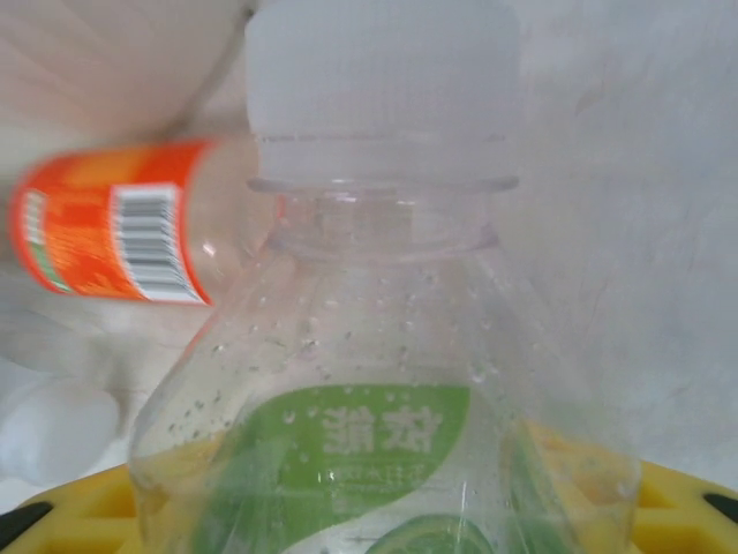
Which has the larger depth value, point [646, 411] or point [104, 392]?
point [104, 392]

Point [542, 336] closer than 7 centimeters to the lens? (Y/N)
N

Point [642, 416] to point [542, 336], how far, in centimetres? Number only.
4.0

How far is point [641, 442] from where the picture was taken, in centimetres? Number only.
14.5

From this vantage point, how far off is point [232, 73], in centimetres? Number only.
20.1

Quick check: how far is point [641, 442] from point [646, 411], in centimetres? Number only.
1.0

